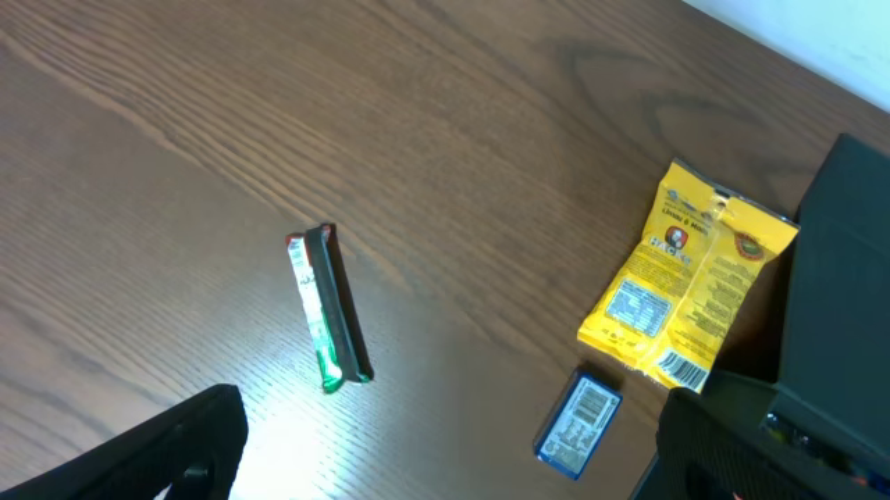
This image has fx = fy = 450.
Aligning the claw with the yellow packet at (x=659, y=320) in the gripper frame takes 16.8 cm right and 13.5 cm down.
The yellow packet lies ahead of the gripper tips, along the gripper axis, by 22.6 cm.
